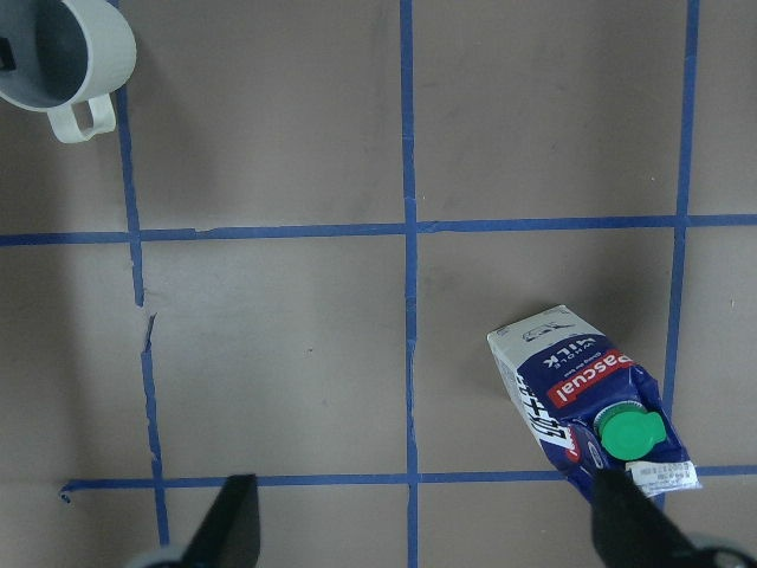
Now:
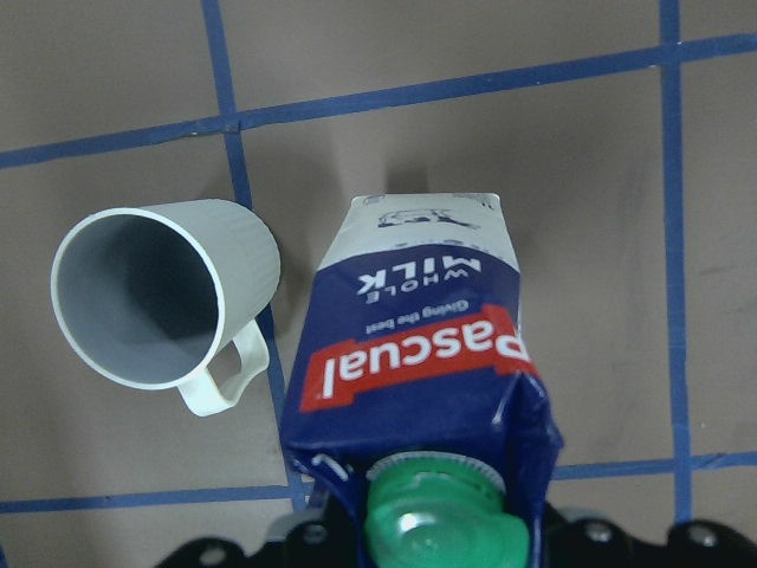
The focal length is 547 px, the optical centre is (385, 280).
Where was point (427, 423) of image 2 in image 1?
moved
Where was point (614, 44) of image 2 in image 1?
out of view
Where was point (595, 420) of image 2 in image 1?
[353, 190]
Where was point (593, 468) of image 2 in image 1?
[351, 227]
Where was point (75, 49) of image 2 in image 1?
out of view
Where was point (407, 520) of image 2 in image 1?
moved
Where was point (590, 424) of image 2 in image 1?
[350, 192]
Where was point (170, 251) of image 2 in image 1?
[55, 27]
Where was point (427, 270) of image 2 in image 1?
out of view
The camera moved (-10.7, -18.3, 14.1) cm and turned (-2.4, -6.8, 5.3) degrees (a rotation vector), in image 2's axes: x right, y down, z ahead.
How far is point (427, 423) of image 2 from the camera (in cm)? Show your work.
Same point in image 1: it moved, so can't triangulate
Depth by eye ≈ 11.9 cm
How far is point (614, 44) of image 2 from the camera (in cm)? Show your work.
Same point in image 1: out of view, so can't triangulate
Depth by eye ≈ 28.3 cm
